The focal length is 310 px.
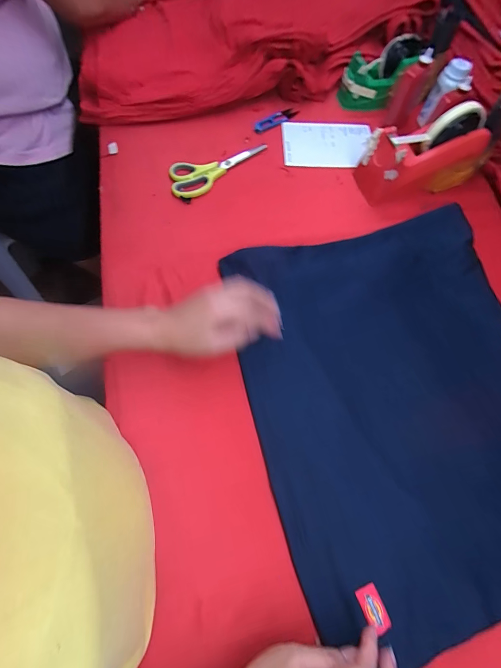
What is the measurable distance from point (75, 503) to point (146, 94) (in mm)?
622

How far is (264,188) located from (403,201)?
0.766ft

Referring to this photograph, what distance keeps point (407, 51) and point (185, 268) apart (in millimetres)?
584

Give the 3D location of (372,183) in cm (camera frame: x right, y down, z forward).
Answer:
(19.5, -24.0, 49.4)

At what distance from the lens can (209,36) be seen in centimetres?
65.1

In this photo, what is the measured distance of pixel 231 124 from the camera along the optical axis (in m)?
0.564

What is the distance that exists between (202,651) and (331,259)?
47.9cm

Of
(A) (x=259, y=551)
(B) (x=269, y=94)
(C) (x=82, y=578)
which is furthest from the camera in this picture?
(B) (x=269, y=94)

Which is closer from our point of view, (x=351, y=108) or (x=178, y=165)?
(x=178, y=165)

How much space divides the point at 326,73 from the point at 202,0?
0.343 m

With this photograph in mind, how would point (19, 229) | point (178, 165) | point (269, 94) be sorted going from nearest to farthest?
point (178, 165)
point (269, 94)
point (19, 229)

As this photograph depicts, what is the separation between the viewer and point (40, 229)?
2.164 ft

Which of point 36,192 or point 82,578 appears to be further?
point 36,192

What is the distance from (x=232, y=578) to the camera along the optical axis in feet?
1.105

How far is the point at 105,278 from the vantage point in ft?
1.513

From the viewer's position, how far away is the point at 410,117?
62.3 cm

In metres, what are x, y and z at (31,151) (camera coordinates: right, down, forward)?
(-0.418, -0.348, 0.592)

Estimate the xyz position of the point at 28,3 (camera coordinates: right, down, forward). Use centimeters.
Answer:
(-35.9, -53.4, 50.1)

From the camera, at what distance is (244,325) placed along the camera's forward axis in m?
0.348

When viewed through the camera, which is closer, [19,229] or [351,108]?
[351,108]

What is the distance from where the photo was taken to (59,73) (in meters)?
0.578

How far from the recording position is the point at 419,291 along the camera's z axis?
0.471 meters

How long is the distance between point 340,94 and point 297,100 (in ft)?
0.275
